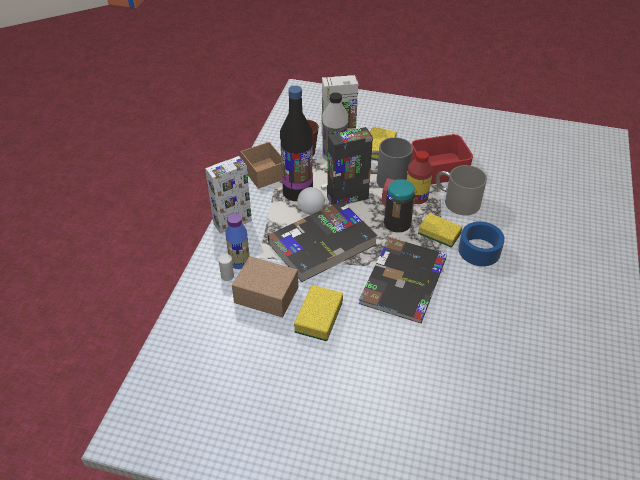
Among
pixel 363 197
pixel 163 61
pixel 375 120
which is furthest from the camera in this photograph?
pixel 163 61

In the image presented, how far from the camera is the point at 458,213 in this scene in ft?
5.459

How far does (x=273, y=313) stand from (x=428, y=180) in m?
0.510

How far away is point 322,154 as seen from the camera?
182.0 cm

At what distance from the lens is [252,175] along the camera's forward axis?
5.683 ft

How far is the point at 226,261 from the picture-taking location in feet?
4.851

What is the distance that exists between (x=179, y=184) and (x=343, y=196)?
149.1 centimetres

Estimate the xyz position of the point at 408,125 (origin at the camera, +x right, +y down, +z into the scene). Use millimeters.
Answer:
(249, -322, 1923)

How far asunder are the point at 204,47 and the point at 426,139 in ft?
7.781

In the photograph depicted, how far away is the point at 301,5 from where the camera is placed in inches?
163.62

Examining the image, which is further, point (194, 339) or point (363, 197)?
point (363, 197)

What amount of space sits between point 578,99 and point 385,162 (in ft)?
7.182

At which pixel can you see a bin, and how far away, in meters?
[261, 162], 1.799 meters

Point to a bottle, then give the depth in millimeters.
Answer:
(420, 176), 1628 millimeters

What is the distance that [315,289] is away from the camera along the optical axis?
145.5 centimetres

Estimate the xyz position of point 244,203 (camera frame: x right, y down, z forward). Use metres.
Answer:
(-0.177, -0.085, 1.596)

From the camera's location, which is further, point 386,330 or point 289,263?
point 289,263

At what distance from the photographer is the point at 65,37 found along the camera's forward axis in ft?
12.720

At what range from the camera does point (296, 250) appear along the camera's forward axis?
1536mm
